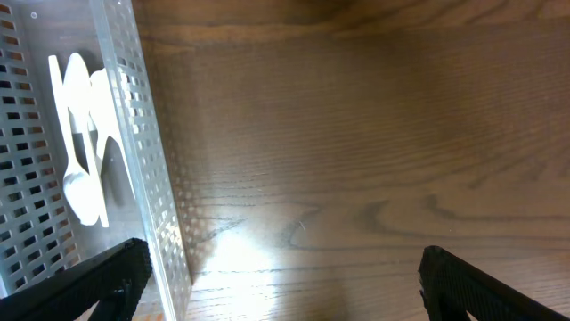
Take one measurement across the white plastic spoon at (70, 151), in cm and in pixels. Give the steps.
Physical size ≈ 16.6 cm
Edges: (54, 56), (84, 224)
Size in the image = sqrt((84 - 54)^2 + (224 - 56)^2) = 171 px
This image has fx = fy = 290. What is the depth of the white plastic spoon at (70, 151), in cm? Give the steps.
Depth = focal length * physical size / size in the image = 290 * 16.6 / 171 = 28.2 cm
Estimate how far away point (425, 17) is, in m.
0.296
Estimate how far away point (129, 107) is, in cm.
21.1
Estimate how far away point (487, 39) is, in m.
0.304
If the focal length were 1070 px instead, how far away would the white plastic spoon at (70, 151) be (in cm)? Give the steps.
Depth = focal length * physical size / size in the image = 1070 * 16.6 / 171 = 103.9 cm
